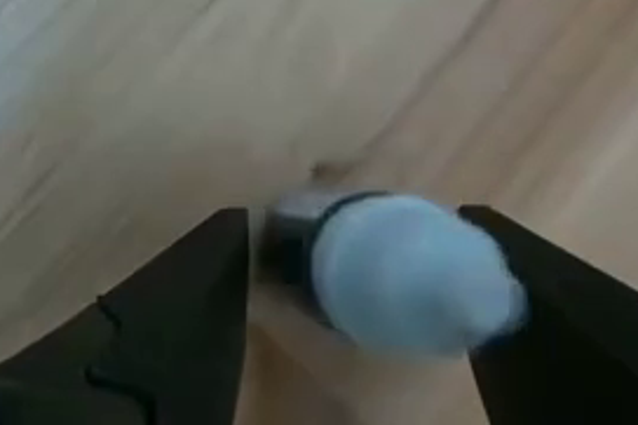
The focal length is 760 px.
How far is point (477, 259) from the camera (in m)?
0.085
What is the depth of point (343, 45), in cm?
12.2
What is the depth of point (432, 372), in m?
0.121
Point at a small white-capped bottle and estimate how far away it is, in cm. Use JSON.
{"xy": [390, 278], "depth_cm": 8.7}
